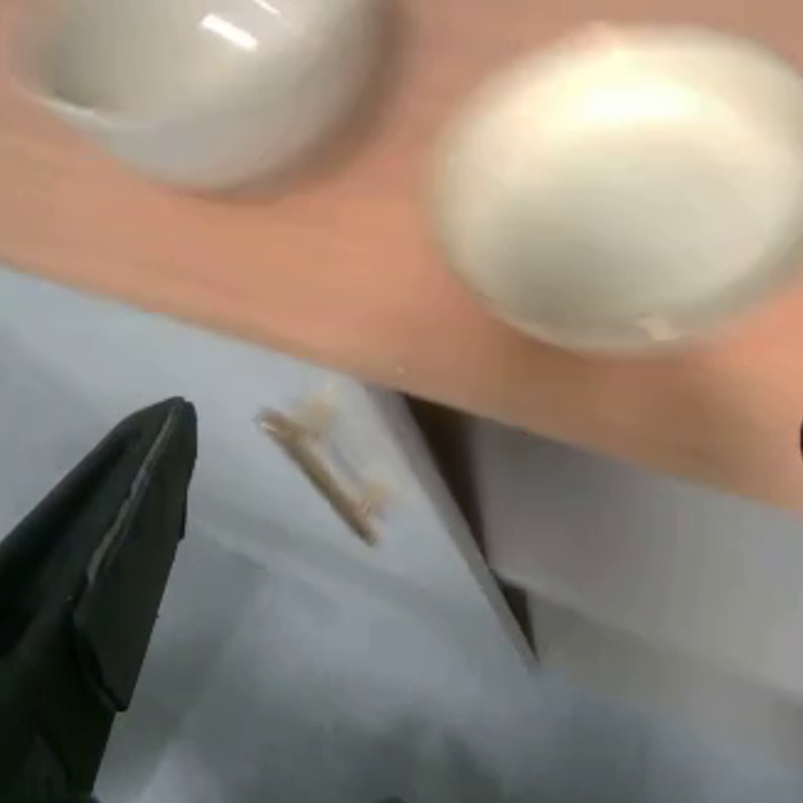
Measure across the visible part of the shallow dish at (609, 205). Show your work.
True size ≈ 14.7 cm
Edge pixels: (498, 316), (765, 50)
Apparent size = √((765 − 498)² + (316 − 50)²) = 377 px
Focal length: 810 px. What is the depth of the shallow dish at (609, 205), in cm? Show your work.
Depth = focal length × true size / apparent size = 810 × 14.7 / 377 = 31.6 cm
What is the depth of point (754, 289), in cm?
28.6
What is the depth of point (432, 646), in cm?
102.8
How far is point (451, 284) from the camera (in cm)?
32.5
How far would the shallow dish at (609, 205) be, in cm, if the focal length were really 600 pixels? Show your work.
Depth = focal length × true size / apparent size = 600 × 14.7 / 377 = 23.4 cm
